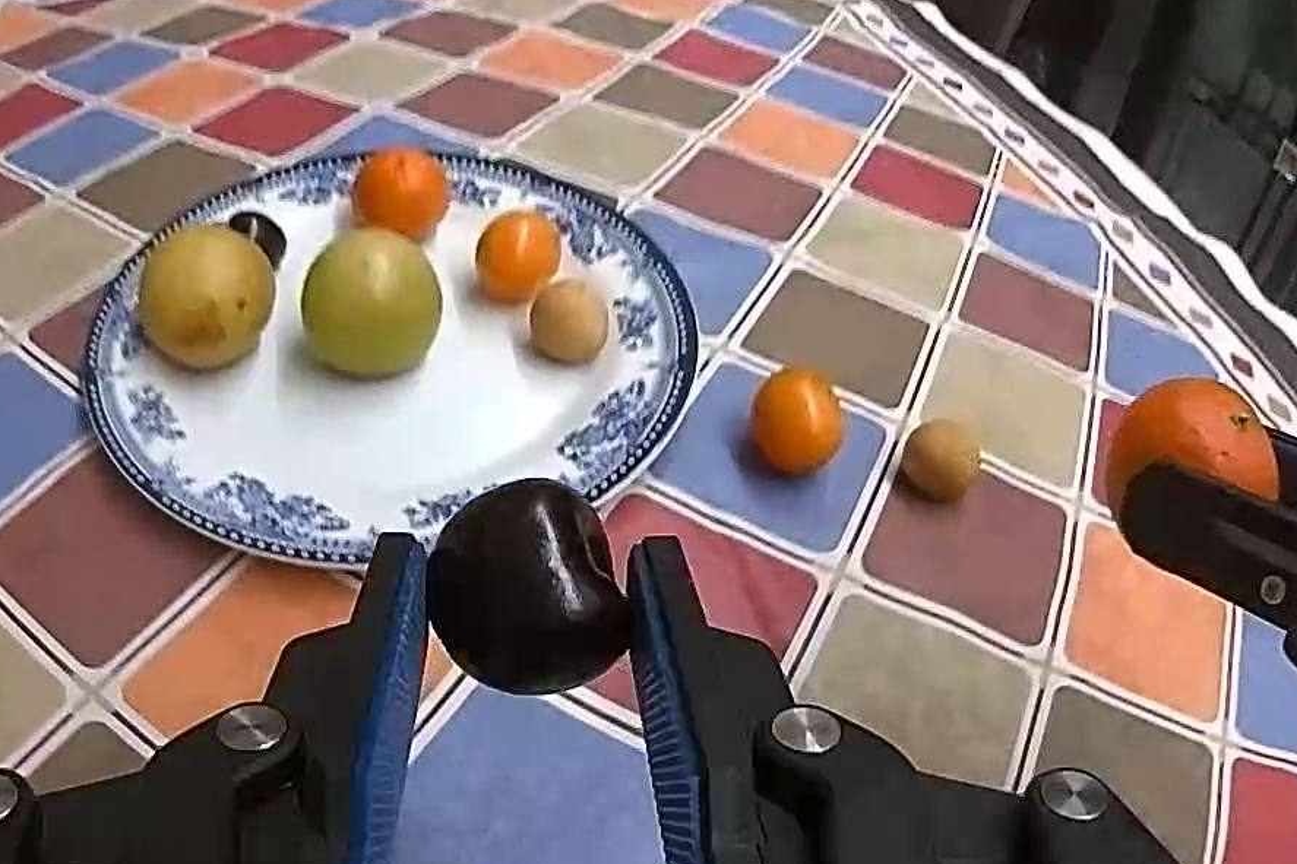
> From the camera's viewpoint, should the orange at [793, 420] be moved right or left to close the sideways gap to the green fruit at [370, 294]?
left
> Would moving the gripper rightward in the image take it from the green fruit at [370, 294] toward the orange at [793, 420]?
yes
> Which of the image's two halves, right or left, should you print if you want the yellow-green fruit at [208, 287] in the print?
left
